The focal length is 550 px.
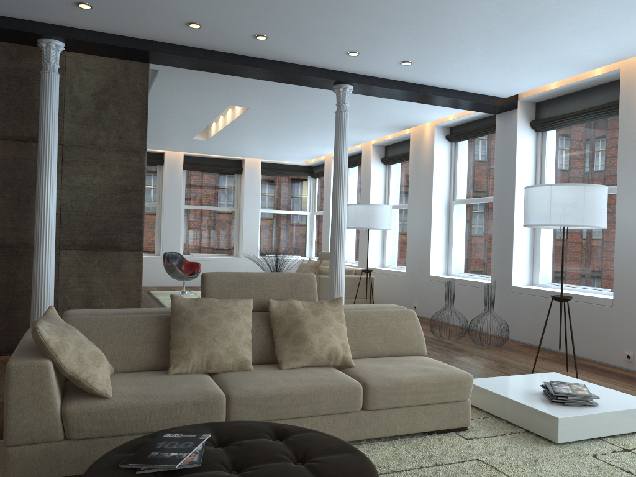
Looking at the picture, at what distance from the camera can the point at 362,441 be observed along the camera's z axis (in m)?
3.18

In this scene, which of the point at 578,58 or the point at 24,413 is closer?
the point at 24,413

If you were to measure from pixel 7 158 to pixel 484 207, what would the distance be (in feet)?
19.6

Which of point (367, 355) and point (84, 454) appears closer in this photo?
point (84, 454)

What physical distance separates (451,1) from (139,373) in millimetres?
3400

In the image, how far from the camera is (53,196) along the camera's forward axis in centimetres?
502

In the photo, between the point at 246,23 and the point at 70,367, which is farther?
the point at 246,23

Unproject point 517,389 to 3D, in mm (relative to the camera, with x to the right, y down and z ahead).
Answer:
(1376, 1045, 3806)

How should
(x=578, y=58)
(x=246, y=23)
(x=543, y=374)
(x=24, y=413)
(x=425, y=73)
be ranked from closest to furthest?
(x=24, y=413), (x=543, y=374), (x=246, y=23), (x=578, y=58), (x=425, y=73)

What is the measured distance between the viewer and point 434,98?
6535 millimetres

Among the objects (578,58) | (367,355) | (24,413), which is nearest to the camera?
(24,413)

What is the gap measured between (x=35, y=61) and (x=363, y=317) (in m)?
3.96

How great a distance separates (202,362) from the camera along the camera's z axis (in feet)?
10.3

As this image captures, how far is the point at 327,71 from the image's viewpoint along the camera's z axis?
5.88 meters

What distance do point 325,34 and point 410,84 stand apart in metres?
1.71

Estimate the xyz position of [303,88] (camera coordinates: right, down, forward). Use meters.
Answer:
(-0.18, -1.82, 6.67)

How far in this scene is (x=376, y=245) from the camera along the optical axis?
10.5 m

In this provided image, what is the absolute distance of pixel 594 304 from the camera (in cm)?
576

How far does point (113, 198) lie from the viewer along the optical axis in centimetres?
547

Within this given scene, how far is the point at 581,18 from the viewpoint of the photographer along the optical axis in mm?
4361

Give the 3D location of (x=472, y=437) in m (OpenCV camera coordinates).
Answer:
(0.93, 1.20, 3.31)

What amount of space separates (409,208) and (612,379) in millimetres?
4665

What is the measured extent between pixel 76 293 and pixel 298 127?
4.78m
